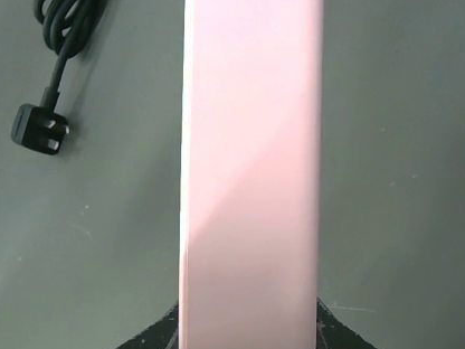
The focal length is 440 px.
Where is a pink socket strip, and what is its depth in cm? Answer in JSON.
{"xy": [254, 13], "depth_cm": 8.2}
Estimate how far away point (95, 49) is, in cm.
36.5
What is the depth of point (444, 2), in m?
0.208
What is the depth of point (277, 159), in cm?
8.2
